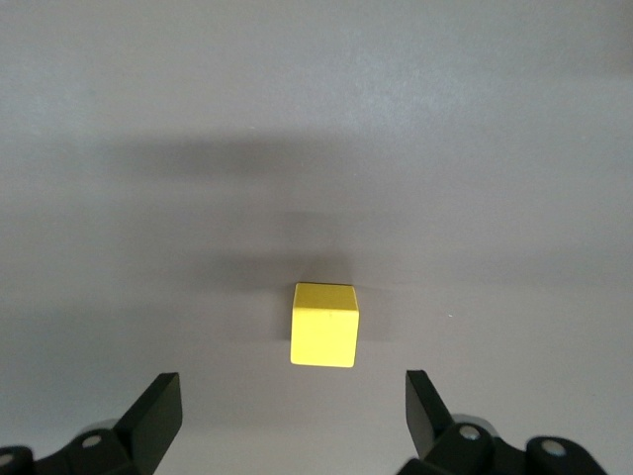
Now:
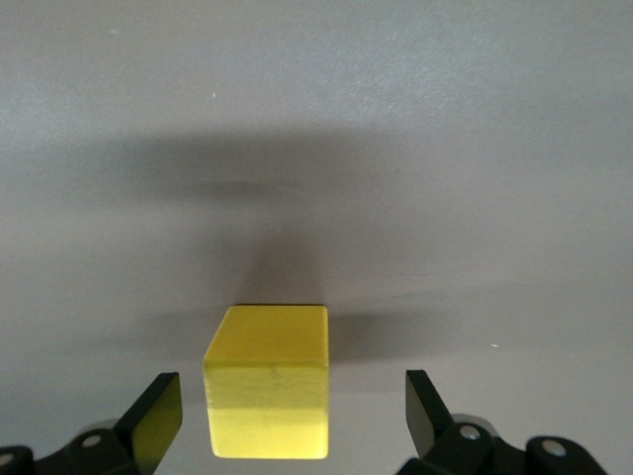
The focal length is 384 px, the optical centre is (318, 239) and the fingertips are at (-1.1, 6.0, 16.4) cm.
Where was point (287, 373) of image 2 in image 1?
[338, 315]
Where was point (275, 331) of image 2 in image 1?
[327, 296]
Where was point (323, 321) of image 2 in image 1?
[353, 293]
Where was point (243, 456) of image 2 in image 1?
[307, 364]
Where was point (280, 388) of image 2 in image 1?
[333, 324]
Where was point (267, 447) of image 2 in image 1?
[321, 358]
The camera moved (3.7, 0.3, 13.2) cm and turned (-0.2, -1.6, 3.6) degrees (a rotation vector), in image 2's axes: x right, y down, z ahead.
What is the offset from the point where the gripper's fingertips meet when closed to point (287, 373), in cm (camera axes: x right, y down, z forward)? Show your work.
Same point in image 1: (338, 315)
Lens distortion: small
Corrected for the turn = (338, 315) rotated by (0.2, 1.6, -3.6) degrees = (353, 312)
Shift in x = 353 - 287 = 66 px
Pixels from centre = 353 - 318 = 35 px
Depth = (focal length * move right - pixels from centre * move ahead) / shift = (384 * 3.7 - 35 * 13.2) / 66 = (1420.8 - 462) / 66 = 958.8 / 66 = 14.5 cm
Right of the camera = (x - centre x) * depth / focal length = (287 - 318) * 14.5 / 384 = -1.2 cm
Down from the camera = (y - centre y) * depth / focal length = (373 - 239) * 14.5 / 384 = 5.1 cm
Offset = (right, down, depth) - fingertips = (-1.2, 5.1, 14.5) - (-1.1, 6.0, 16.4) = (-0.1, -0.9, -1.9) cm
If I closed now, would that point be between the fingertips? maybe
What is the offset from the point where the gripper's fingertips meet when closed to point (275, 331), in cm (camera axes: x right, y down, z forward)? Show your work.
Same point in image 1: (327, 296)
Lens distortion: small
Corrected for the turn = (327, 296) rotated by (0.2, 1.6, -3.6) degrees = (341, 294)
Shift in x = 341 - 275 = 66 px
Pixels from centre = 341 - 318 = 23 px
Depth = (focal length * move right - pixels from centre * move ahead) / shift = (384 * 3.7 - 23 * 13.2) / 66 = (1420.8 - 303.6) / 66 = 1117.2 / 66 = 16.9 cm
Right of the camera = (x - centre x) * depth / focal length = (275 - 318) * 16.9 / 384 = -1.9 cm
Down from the camera = (y - centre y) * depth / focal length = (331 - 239) * 16.9 / 384 = 4.0 cm
Offset = (right, down, depth) - fingertips = (-1.9, 4.0, 16.9) - (-1.1, 6.0, 16.4) = (-0.8, -2.0, 0.5) cm
If I closed now, would that point be between the fingertips? no
